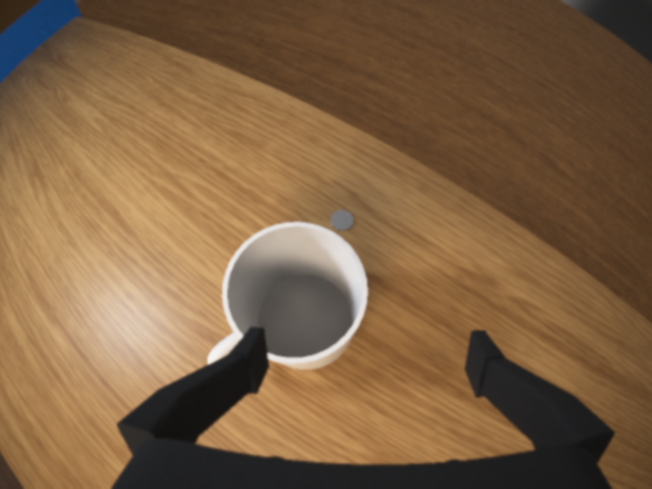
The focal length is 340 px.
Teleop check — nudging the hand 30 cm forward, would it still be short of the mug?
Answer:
no
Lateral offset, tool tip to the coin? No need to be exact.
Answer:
left: 3 cm
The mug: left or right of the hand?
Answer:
left
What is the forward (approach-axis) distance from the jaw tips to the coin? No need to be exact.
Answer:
23 cm
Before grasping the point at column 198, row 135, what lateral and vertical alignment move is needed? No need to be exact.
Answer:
left: 21 cm and up: 10 cm
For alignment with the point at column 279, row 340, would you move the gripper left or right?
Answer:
left
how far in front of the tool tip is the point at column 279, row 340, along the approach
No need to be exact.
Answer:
14 cm
